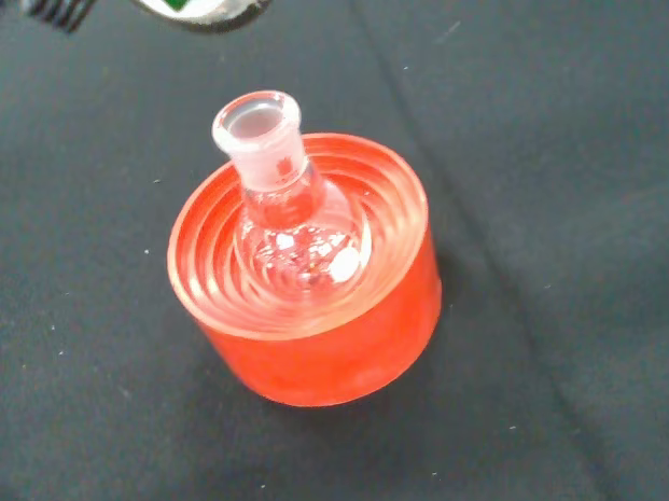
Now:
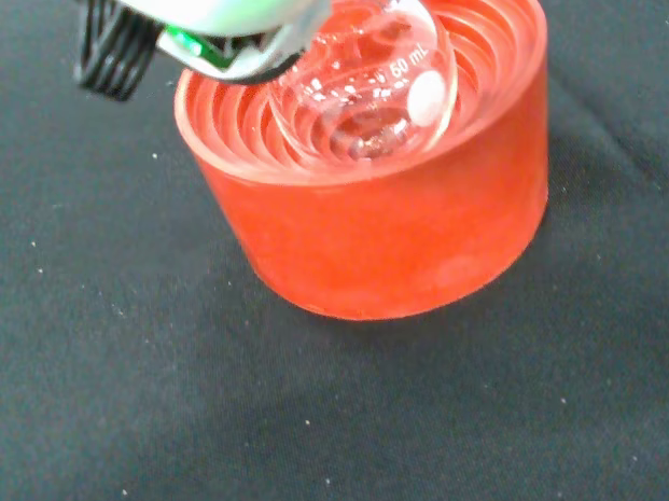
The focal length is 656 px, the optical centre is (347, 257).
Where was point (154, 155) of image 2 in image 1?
[146, 251]
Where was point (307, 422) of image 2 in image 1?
[263, 486]
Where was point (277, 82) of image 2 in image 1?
[242, 244]
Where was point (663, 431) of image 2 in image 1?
[494, 498]
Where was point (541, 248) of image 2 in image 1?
[431, 354]
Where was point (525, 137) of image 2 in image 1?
[412, 294]
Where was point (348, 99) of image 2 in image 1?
[291, 261]
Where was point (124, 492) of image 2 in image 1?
out of view
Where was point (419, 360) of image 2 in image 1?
[341, 440]
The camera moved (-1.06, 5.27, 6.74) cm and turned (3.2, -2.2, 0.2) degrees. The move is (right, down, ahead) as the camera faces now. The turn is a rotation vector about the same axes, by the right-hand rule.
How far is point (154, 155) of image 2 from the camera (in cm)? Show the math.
Match in image 1: (146, 251)
Lens distortion: small
Without the rotation = (146, 251) rotated by (-3.2, 2.2, -0.2) degrees = (173, 288)
Parallax in y = 288 - 155 = 133 px
Pixels from centre = 288 - 257 = 31 px
Depth = (focal length * move down - pixels from centre * move ahead) / parallax = (656 * 5.27 - 31 * 6.74) / 133 = (3457.12 - 208.94) / 133 = 3248.18 / 133 = 24.4 cm
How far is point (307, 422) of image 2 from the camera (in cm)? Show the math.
Match in image 1: (263, 486)
Lens distortion: small
Without the rotation = (263, 486) rotated by (-3.2, 2.2, -0.2) degrees = (288, 527)
Parallax in y = 527 - 422 = 105 px
Pixels from centre = 527 - 257 = 270 px
Depth = (focal length * move down - pixels from centre * move ahead) / parallax = (656 * 5.27 - 270 * 6.74) / 105 = (3457.12 - 1819.8) / 105 = 1637.32 / 105 = 15.6 cm
